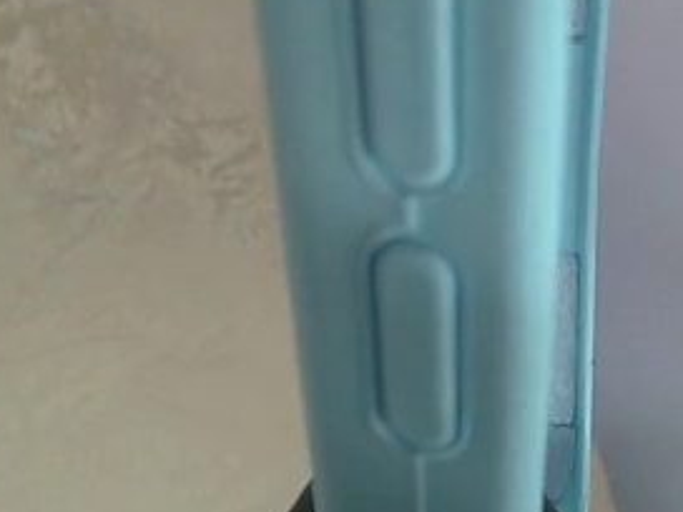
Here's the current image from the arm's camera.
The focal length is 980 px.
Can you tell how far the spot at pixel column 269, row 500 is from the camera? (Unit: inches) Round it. 16 in
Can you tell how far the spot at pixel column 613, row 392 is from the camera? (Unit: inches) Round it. 31 in
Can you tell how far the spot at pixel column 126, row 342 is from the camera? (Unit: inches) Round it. 14 in
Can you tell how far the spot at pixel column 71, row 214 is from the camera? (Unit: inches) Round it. 14 in
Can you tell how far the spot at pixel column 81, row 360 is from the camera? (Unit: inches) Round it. 14 in
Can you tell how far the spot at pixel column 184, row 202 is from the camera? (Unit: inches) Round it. 16 in
